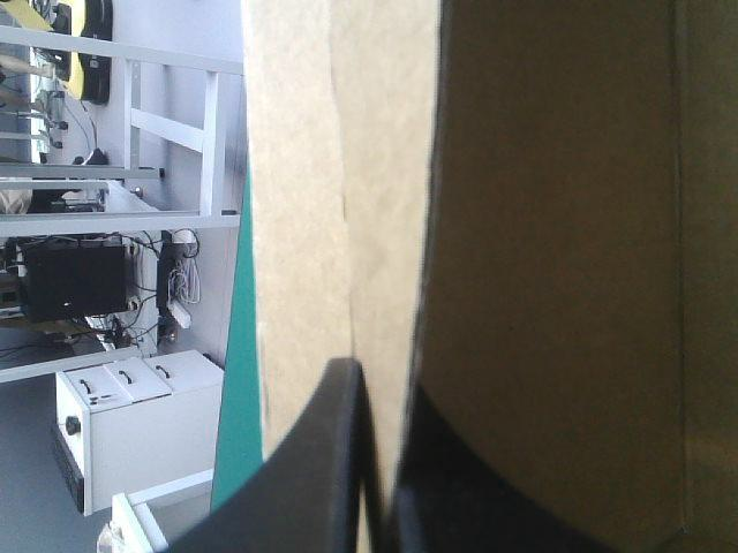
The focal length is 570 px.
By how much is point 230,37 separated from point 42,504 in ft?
8.473

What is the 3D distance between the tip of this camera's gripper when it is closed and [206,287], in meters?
2.961

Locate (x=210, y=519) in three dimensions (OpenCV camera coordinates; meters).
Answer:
(-0.018, 0.031, 0.066)

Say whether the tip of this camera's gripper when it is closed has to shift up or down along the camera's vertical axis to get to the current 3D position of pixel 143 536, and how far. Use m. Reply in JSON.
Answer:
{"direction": "down", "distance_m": 0.834}

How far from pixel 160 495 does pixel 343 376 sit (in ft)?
6.753

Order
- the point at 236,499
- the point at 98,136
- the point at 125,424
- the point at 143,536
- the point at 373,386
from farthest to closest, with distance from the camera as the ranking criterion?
1. the point at 98,136
2. the point at 125,424
3. the point at 143,536
4. the point at 373,386
5. the point at 236,499

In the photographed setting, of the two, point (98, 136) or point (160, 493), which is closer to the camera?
point (160, 493)

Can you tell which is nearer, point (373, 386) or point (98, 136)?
point (373, 386)

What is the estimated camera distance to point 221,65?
247.6cm

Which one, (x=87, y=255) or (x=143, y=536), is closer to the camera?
(x=143, y=536)

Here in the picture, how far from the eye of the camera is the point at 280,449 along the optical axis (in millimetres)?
82

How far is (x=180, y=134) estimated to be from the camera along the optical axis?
2889 mm

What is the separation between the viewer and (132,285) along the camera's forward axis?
342.4 cm

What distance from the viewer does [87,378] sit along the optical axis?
2.754m

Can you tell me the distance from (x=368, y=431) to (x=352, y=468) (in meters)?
0.017

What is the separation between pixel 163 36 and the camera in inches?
122.41

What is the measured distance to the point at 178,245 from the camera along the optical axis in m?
3.209

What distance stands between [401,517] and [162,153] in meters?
3.480

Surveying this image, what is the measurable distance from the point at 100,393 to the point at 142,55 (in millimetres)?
1498

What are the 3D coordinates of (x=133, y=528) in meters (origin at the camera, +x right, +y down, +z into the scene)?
(-0.702, 0.852, 1.749)

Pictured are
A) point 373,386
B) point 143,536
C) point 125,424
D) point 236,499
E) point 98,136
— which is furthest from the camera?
point 98,136

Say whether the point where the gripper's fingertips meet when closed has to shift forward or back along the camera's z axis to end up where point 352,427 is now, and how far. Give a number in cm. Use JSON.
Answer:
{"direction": "back", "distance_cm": 3.1}

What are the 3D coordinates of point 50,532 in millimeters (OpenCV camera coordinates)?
(-1583, 1439, 2900)

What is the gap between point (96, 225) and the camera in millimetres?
2315

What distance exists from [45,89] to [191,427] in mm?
3423

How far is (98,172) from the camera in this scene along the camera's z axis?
3.462 meters

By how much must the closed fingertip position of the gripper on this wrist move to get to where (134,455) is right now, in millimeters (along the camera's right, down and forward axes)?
(-1028, 897, 2449)
